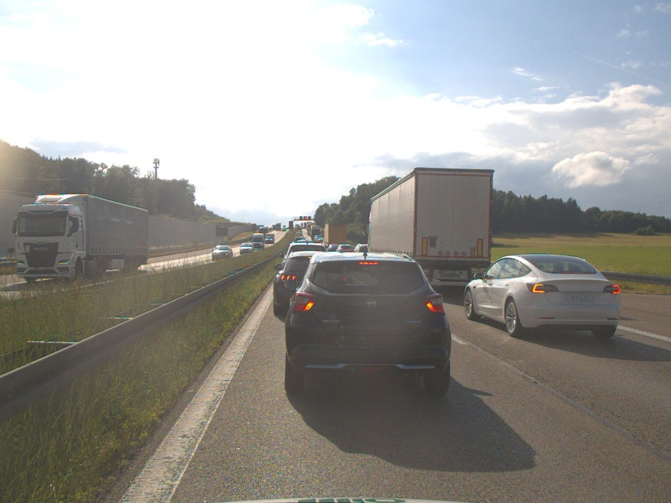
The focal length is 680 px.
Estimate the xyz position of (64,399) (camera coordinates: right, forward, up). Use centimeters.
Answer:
(-210, 520, -109)

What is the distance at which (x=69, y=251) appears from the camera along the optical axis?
31.8 meters

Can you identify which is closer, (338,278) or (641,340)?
(338,278)

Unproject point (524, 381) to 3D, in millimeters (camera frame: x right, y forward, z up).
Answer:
(2246, 8116, -1467)

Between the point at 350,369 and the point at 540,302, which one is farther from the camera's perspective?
the point at 540,302

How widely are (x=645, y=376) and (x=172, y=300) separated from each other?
649 centimetres

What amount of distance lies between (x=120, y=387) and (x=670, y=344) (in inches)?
376

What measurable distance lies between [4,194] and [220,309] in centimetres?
5092

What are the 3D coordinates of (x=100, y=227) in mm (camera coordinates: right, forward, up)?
(-12387, 35242, 1211)

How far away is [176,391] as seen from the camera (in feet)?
22.3

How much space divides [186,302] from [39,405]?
6.02 meters

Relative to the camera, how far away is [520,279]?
12307 mm

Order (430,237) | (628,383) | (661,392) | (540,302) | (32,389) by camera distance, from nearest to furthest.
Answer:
1. (32,389)
2. (661,392)
3. (628,383)
4. (540,302)
5. (430,237)

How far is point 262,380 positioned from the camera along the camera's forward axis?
308 inches

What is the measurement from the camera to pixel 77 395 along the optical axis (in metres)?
5.46

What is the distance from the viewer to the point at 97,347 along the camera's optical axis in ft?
18.9

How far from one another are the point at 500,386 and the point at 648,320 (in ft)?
30.4

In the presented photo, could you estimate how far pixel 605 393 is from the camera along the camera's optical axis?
742 centimetres

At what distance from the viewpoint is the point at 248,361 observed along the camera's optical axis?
9114mm

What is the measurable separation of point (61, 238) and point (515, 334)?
2545 centimetres

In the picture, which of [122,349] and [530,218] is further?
[530,218]

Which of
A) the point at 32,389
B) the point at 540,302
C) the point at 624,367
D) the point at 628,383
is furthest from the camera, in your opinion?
the point at 540,302

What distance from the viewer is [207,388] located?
7.41 m
